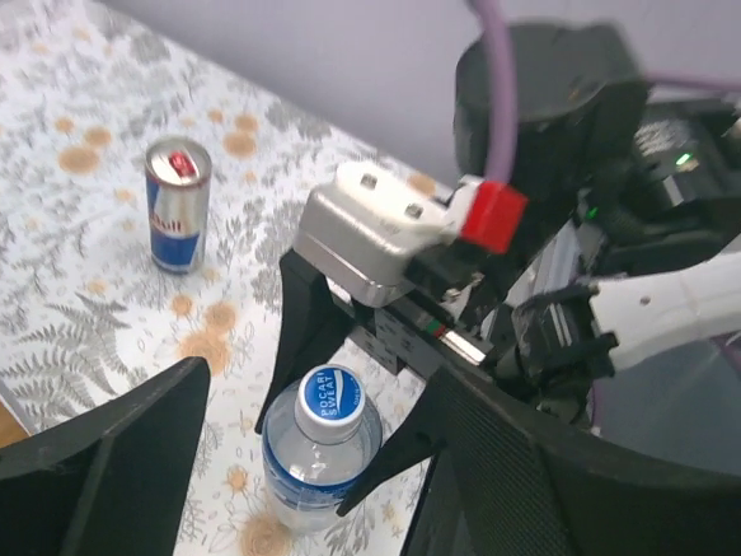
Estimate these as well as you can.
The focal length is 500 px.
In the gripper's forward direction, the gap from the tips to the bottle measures 0.015 m.
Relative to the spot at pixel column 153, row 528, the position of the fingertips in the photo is higher.
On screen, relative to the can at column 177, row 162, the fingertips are lower.
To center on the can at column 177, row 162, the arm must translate left.
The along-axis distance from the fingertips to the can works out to 0.262 m.
